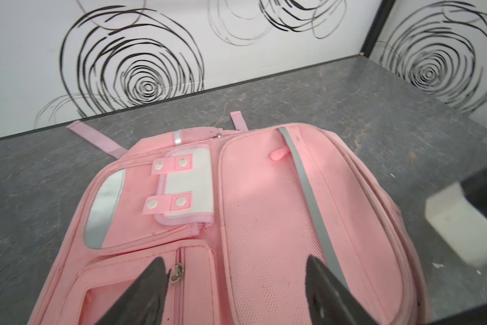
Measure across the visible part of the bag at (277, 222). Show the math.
Physical size ≈ 36.5 cm
Edges: (71, 222), (402, 222)
Size in the image = 402 - 71 = 331 px
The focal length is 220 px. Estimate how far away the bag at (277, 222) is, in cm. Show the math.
Distance from the camera = focal length * physical size / size in the image = 220 * 36.5 / 331 = 24.3 cm
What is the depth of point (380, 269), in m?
0.18
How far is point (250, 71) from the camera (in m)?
0.65
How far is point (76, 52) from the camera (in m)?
0.45
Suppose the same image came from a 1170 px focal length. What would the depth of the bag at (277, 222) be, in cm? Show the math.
Distance from the camera = focal length * physical size / size in the image = 1170 * 36.5 / 331 = 129.0 cm
